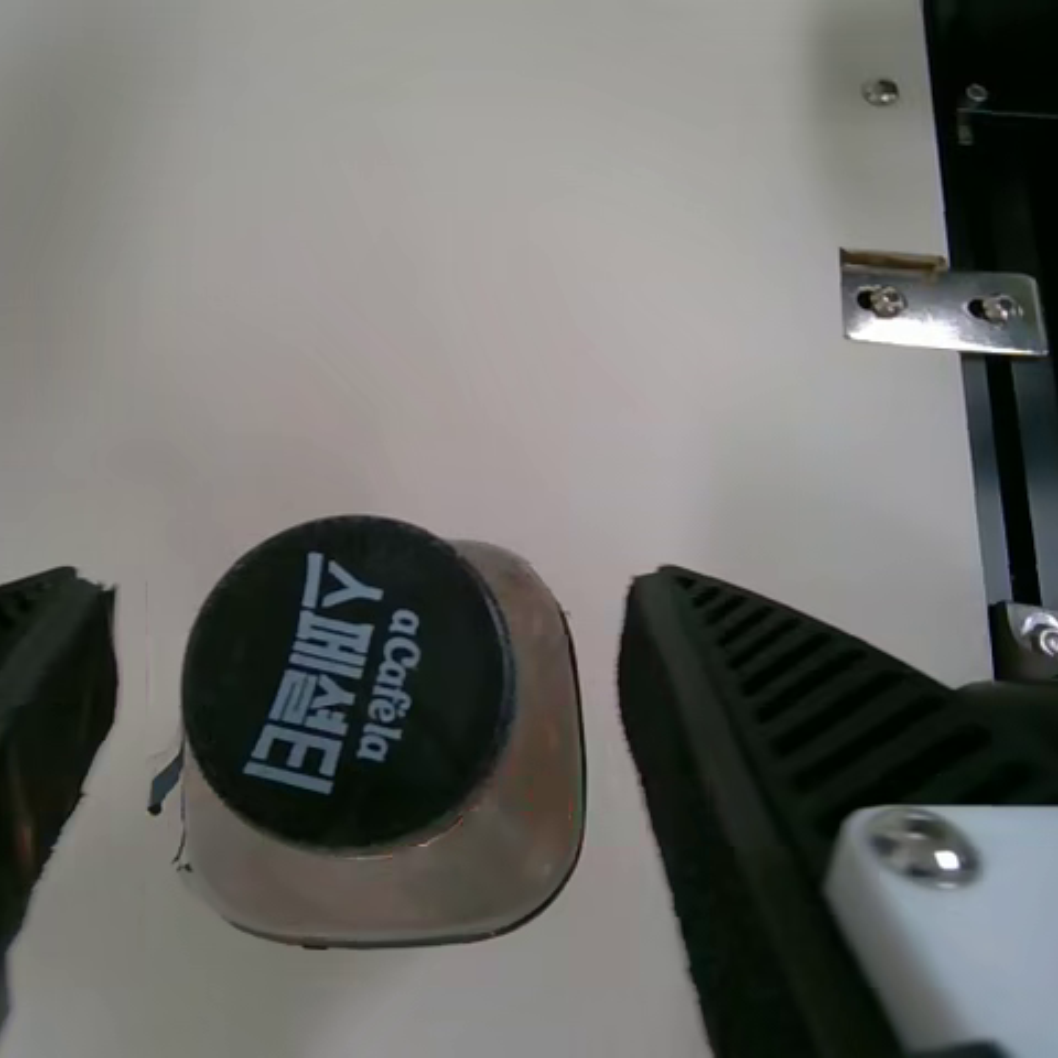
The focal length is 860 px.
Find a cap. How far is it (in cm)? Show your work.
Position in the image: (347, 666)
Endpoints: (348, 516), (348, 849)
Apparent size = 849 - 516 = 333 px
Real size: about 3.7 cm
Depth = focal length * real size / apparent size = 860 * 3.7 / 333 = 9.6 cm
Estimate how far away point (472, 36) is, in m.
0.352
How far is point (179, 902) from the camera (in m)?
0.240
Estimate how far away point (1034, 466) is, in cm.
28.7
